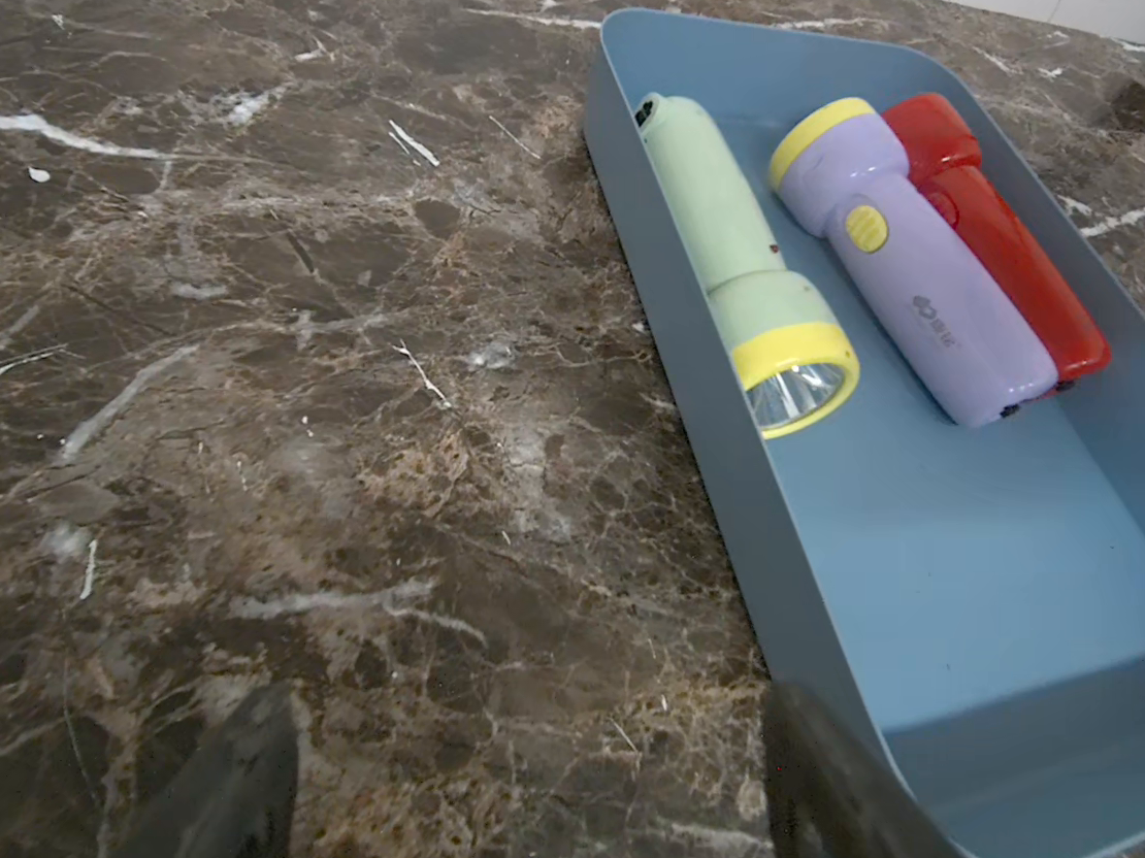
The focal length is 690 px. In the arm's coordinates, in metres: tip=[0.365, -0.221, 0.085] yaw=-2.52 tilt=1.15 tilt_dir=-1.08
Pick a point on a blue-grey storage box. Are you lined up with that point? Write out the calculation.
Blue-grey storage box: pixel (1055, 597)
Spot straight below the gripper: (434, 795)
Gap right in the picture: about 0.197 m
Gap up in the picture: about 0.056 m
Picture right, in the arm's axes = (cos(yaw), sin(yaw)) = (cos(-2.52), sin(-2.52)) = (-0.813, -0.582)
Picture up, in the arm's axes = (-sin(yaw), cos(yaw)) = (0.582, -0.813)
Move = gap right * picture right + gap up * picture up = 0.197 * (-0.813, -0.582) + 0.056 * (0.582, -0.813) = (-0.128, -0.160) m
Target = tip + move = (0.365, -0.221) + (-0.128, -0.160) = (0.237, -0.381) m
Distance to move = sqrt((-0.128)^2 + (-0.160)^2) = 0.205 m
Lined up (within 0.02 m)? 0.205 >= 0.02, so no
